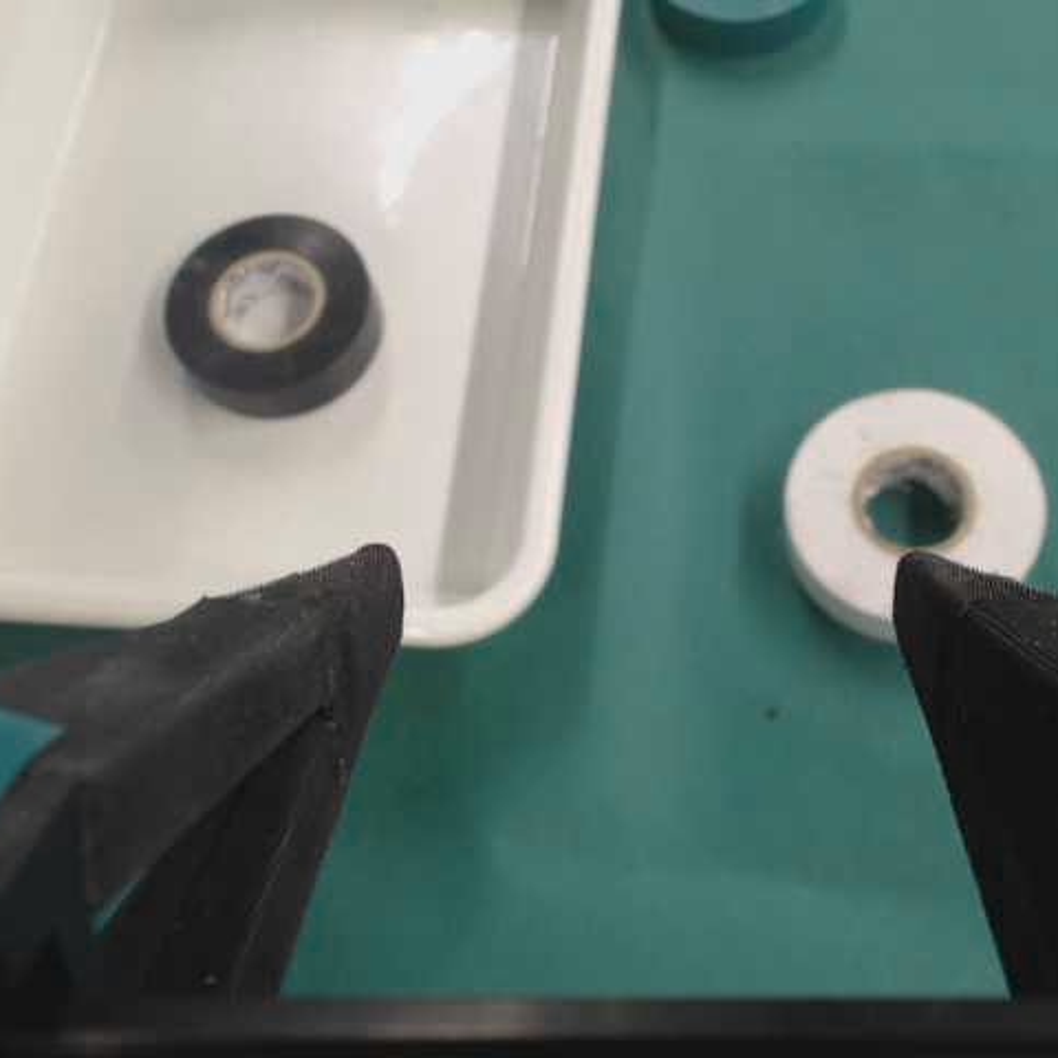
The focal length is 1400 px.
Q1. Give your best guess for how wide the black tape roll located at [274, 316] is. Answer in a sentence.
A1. The true width of the black tape roll located at [274, 316] is 2.6 in.

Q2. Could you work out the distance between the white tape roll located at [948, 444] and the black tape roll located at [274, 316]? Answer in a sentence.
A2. The segment joining the white tape roll located at [948, 444] and the black tape roll located at [274, 316] has a length of 8.9 in.

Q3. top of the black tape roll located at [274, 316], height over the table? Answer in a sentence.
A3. Measured up from the table, the highest point of the black tape roll located at [274, 316] is at 1.0 in.

